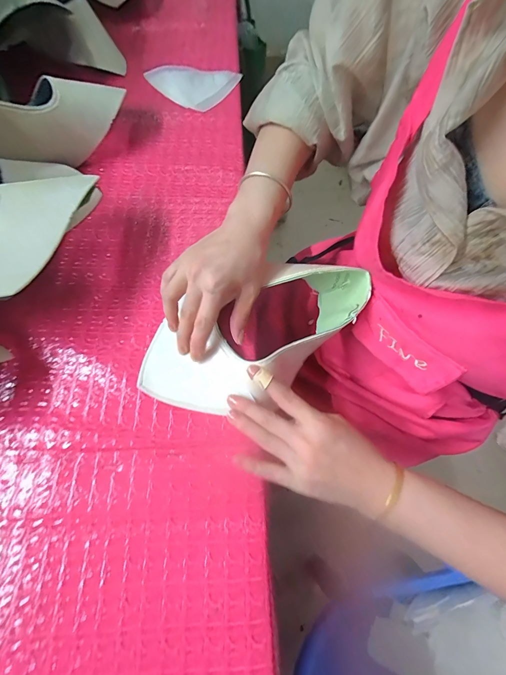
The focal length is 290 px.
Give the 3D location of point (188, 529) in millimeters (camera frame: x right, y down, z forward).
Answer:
(-54, 161, 246)

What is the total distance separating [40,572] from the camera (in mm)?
234

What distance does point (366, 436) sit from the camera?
394 mm

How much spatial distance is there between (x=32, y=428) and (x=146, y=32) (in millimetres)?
626

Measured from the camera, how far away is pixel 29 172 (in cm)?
33.4

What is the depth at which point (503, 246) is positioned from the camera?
17.3cm

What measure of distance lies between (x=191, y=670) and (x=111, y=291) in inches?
13.17

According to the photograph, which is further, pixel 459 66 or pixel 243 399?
pixel 243 399

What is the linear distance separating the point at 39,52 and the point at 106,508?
64.3 cm

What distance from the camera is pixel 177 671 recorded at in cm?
21.5

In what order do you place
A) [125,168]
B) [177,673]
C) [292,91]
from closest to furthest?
1. [177,673]
2. [292,91]
3. [125,168]

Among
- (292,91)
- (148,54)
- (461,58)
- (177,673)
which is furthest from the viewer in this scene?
(148,54)

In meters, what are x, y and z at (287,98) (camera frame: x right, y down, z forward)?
(0.033, -0.230, 0.281)

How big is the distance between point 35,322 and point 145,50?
477 millimetres

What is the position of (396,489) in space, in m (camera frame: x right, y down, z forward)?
(0.114, 0.121, 0.233)

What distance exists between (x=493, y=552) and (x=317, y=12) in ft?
1.487

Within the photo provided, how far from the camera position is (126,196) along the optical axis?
1.232ft

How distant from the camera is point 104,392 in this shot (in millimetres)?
286

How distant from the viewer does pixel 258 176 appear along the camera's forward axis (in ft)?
0.932

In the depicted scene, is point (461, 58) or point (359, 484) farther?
point (359, 484)

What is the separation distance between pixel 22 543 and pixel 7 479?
0.053 m

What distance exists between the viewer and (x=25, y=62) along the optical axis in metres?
0.455

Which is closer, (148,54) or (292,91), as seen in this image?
(292,91)
